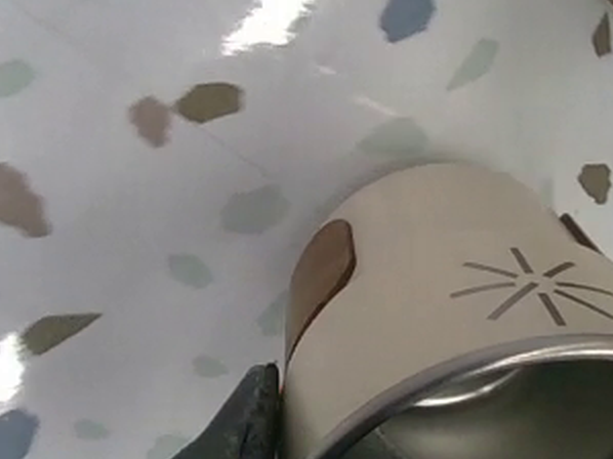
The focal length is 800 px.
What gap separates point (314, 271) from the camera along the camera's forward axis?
0.152m

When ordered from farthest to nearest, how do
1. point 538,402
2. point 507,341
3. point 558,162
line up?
1. point 558,162
2. point 538,402
3. point 507,341

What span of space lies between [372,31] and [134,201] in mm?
62

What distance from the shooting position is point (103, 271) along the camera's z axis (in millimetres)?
177

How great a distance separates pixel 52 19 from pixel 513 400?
121 mm

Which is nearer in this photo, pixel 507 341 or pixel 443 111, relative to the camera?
pixel 507 341

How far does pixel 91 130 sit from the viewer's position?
16.5 cm

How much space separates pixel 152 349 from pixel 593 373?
0.098 m

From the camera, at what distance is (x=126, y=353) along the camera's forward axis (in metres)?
0.186

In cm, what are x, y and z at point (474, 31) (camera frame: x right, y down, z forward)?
(3.7, -4.4, 17.6)

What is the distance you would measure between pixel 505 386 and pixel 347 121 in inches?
2.66

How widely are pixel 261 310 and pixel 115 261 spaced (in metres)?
0.036

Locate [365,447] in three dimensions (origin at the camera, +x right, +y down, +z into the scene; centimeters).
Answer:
(0.8, 2.8, 10.0)

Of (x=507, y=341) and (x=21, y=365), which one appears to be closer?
(x=507, y=341)

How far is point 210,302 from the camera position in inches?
7.33

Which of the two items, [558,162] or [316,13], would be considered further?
[558,162]

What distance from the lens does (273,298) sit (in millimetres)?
190

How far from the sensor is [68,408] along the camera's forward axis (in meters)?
0.188

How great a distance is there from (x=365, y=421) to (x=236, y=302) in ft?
0.312

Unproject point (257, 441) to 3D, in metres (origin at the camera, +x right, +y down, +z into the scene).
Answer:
(-0.006, 0.028, 0.105)

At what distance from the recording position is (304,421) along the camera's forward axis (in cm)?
10.8

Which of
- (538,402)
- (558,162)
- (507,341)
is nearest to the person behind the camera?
(507,341)

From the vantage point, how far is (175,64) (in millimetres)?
164
